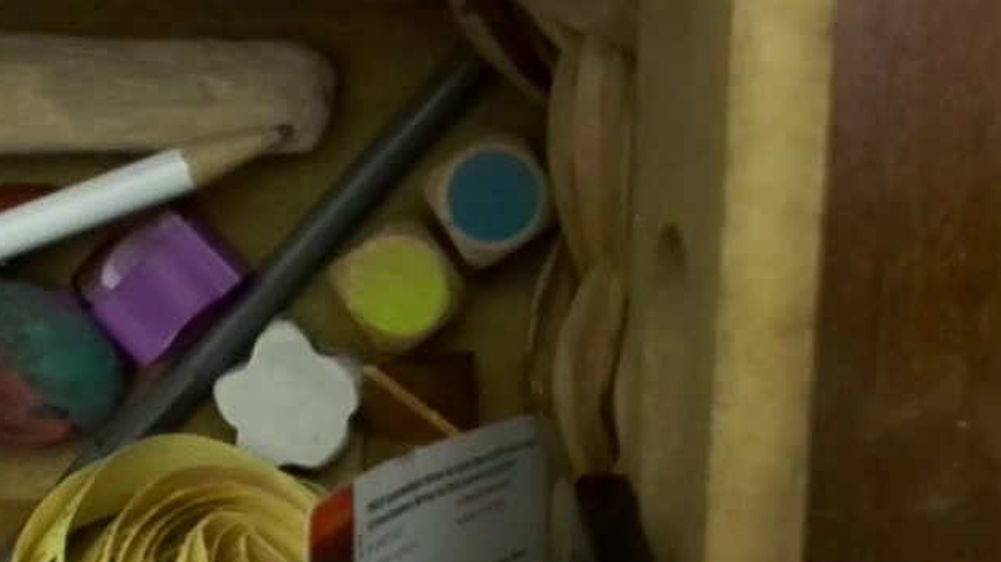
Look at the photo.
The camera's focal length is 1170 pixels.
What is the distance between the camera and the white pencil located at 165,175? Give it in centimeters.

20.8 centimeters

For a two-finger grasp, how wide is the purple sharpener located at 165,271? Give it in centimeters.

2.6 centimeters

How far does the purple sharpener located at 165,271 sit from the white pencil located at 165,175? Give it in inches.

0.7 inches

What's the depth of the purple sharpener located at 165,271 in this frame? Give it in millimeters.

211 millimeters

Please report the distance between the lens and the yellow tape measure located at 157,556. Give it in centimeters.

19.7 centimeters

